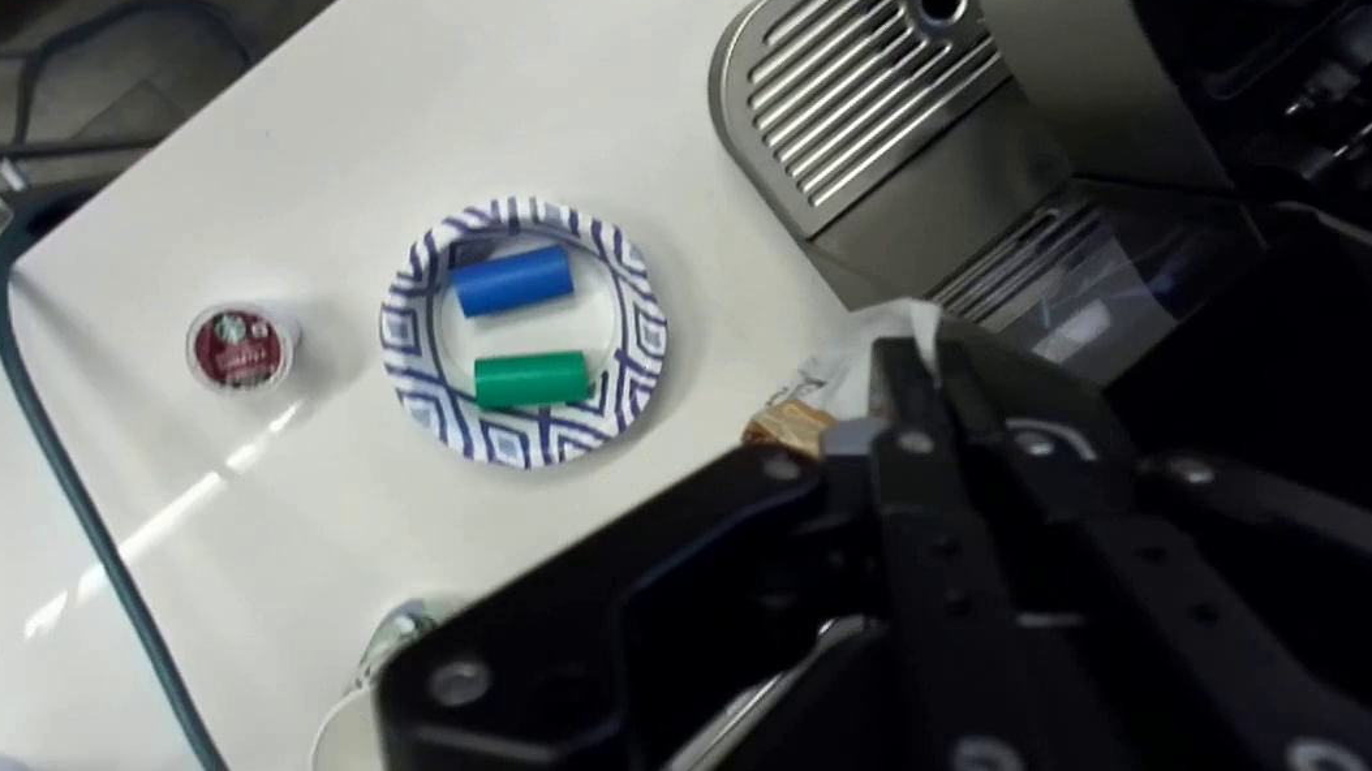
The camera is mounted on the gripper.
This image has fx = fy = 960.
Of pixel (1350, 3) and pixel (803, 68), pixel (1350, 3) is higher.
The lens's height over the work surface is 0.552 m.
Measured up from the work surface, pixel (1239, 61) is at 0.289 m.
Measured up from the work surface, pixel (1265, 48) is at 0.289 m.
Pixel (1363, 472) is 0.324 m above the work surface.
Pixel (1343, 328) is 0.325 m above the work surface.
